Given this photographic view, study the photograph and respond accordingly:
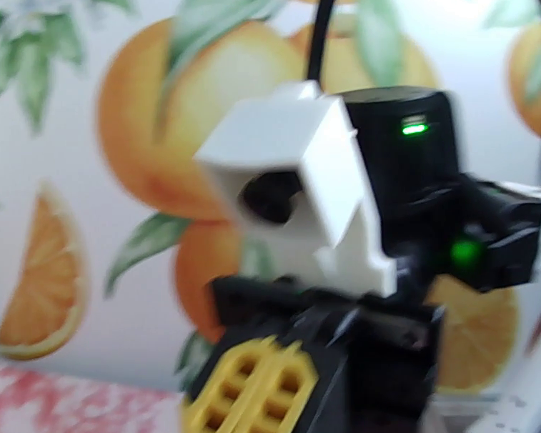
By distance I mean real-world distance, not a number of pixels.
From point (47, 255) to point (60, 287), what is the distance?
58mm

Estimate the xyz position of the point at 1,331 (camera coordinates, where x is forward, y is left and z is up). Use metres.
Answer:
(0.759, 0.486, -0.200)

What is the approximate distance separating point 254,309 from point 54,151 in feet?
1.91

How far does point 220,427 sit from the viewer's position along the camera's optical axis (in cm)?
15.0

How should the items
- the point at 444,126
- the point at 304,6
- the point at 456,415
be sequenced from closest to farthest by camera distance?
the point at 444,126, the point at 304,6, the point at 456,415

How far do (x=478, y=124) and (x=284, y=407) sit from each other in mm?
596

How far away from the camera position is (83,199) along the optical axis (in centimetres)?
68.7

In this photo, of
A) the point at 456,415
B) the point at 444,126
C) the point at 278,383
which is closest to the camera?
the point at 278,383

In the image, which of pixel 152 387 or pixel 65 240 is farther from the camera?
pixel 152 387

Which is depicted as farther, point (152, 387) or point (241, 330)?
point (152, 387)

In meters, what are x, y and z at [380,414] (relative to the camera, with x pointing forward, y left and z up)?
(0.182, -0.047, -0.080)

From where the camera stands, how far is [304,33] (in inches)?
24.03

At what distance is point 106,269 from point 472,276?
599mm

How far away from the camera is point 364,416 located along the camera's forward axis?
0.19m

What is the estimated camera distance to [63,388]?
689mm

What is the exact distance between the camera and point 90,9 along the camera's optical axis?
607mm

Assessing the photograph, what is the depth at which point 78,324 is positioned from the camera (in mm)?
745

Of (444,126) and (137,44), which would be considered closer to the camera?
(444,126)

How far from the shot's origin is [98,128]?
656 mm

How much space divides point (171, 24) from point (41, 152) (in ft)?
0.90

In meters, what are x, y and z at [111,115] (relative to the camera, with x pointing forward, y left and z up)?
(0.651, 0.222, 0.148)

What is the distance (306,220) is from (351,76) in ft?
1.69

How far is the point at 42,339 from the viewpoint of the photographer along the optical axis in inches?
29.86
